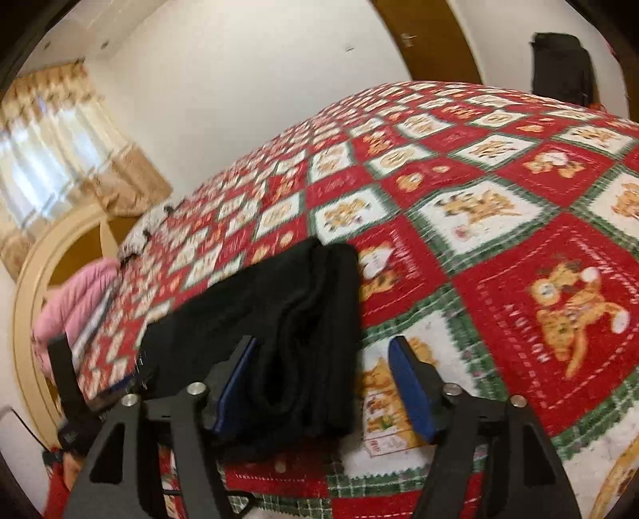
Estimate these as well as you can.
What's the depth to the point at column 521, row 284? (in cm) 9.3 cm
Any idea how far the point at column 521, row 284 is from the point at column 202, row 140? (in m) 2.465 m
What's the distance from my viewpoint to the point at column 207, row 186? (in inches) 45.4 in
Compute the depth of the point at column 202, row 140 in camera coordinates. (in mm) 1838 mm
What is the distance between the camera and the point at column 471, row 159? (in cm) 21.0 cm
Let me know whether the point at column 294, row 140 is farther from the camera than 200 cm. nope
